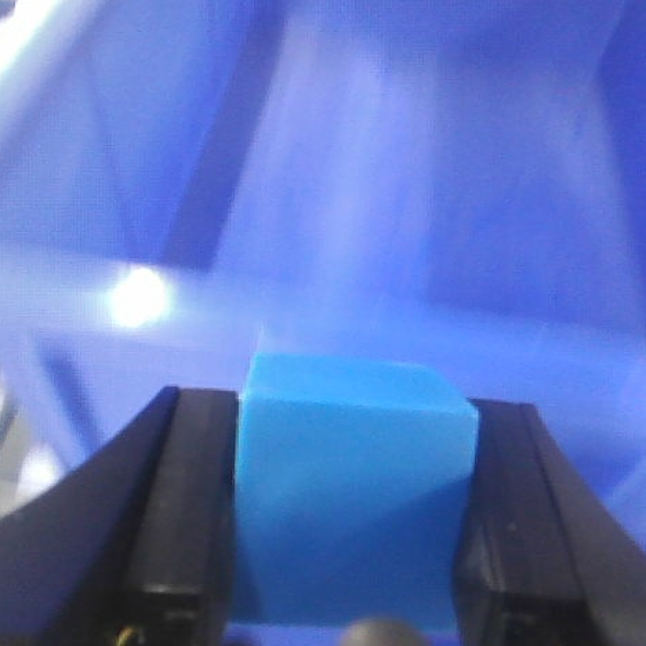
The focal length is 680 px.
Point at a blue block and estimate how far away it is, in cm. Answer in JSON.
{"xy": [355, 447], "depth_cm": 9.7}
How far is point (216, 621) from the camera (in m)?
0.086
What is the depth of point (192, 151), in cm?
47.1
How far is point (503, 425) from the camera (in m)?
0.108
